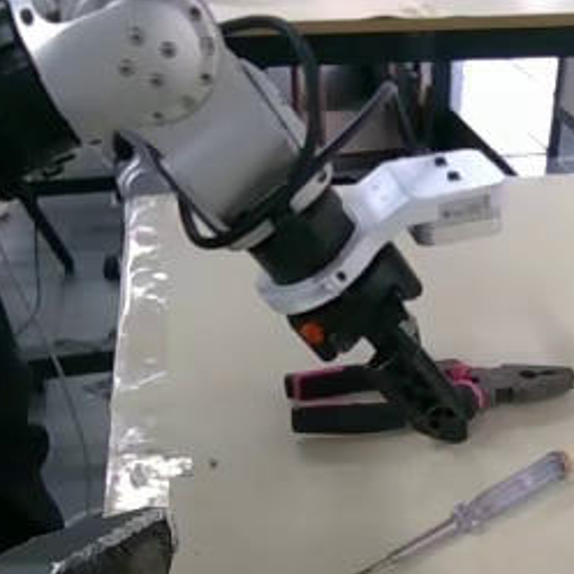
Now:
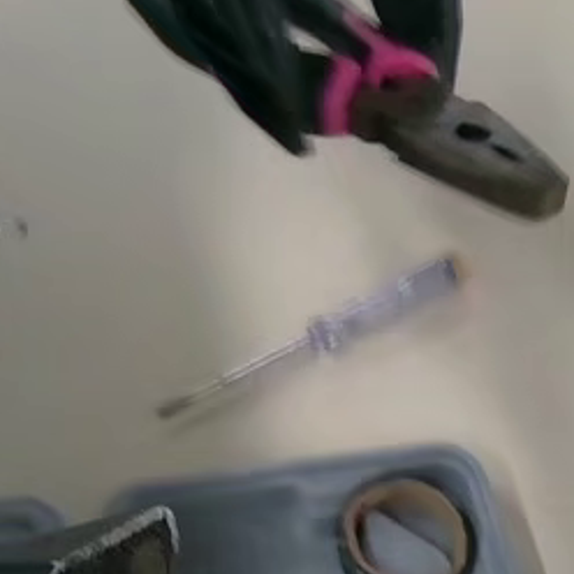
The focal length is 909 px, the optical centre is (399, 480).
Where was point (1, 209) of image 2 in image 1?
[196, 456]
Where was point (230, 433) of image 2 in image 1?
out of view
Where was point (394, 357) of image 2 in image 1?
[525, 531]
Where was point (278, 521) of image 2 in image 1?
out of view
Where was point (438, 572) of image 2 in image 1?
out of view
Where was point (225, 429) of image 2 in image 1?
out of view
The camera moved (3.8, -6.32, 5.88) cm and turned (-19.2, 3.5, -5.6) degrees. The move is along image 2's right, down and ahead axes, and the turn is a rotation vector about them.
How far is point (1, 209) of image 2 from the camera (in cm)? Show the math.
Match in image 1: (196, 456)
Lens distortion: small
Without the rotation = (196, 456) rotated by (19.2, -3.5, 5.6) degrees = (139, 108)
Disparity in x = 139 - 1 = 138 px
Pixels from centre = 139 - 399 = -260 px
Depth = (focal length × move right - pixels from centre × move ahead) / disparity = (909 × 3.8 - (-260) × 5.88) / 138 = (3454.2 - (-1528.8)) / 138 = 4983 / 138 = 36.1 cm
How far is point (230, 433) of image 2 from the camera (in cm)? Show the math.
Match in image 1: out of view, so can't triangulate
Depth ≈ 31.2 cm
